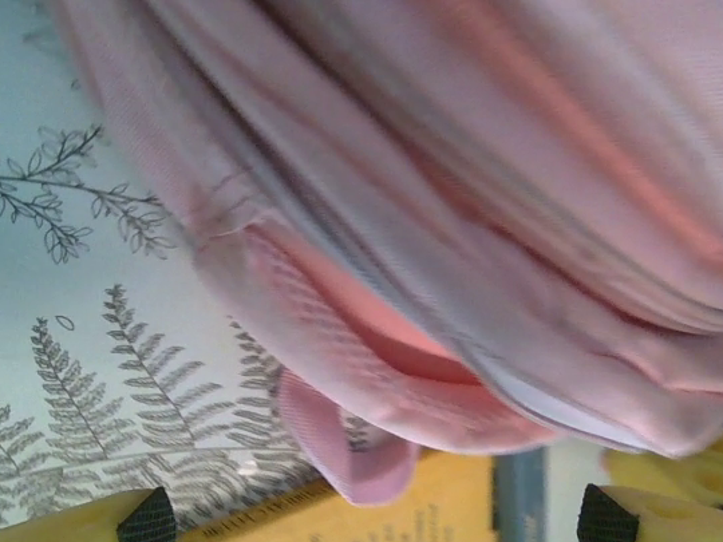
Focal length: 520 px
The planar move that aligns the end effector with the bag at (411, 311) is 0.3 inches to the right and 0.8 inches up.
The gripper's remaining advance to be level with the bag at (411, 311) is 1.6 inches.
